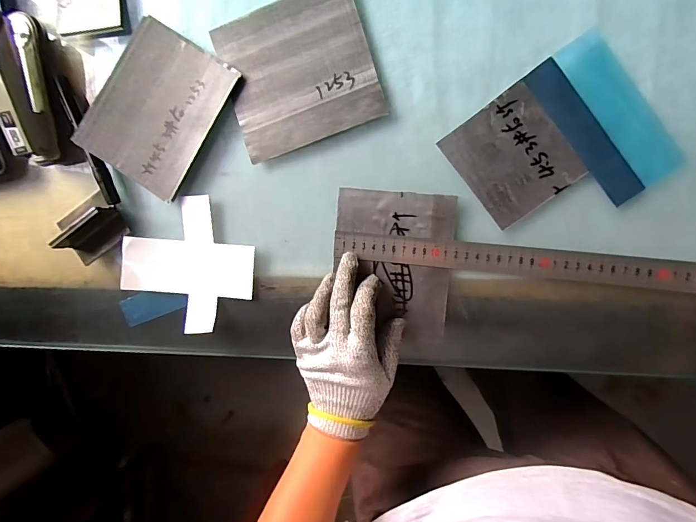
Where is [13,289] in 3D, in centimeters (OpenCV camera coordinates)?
(-37.4, 3.2, 43.7)

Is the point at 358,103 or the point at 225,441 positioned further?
the point at 225,441

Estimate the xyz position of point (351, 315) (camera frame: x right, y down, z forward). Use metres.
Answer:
(0.004, 0.051, 0.353)

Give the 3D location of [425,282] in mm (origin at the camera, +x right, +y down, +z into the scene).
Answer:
(76, 21, 374)

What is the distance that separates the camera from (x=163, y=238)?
412 mm

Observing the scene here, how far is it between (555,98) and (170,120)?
0.371 m

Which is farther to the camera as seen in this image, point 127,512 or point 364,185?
point 127,512

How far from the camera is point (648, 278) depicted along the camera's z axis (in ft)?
1.104

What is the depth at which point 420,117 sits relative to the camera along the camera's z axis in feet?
1.201

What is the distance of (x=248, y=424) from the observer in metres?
1.327

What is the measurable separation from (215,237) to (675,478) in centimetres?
52.5

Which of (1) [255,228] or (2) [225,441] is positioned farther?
(2) [225,441]

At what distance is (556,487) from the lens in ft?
1.048

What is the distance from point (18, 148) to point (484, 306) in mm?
485

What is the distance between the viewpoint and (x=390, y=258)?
378 mm

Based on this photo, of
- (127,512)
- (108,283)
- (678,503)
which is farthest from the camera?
(127,512)

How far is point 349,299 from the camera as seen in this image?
361mm

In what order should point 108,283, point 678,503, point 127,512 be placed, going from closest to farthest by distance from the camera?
1. point 678,503
2. point 108,283
3. point 127,512

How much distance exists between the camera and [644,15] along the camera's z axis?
333 mm

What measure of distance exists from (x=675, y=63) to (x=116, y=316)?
0.611 meters

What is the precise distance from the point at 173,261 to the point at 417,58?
31.9 centimetres

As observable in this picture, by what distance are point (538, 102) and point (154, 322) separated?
44.8 centimetres

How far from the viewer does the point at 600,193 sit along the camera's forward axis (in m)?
0.342
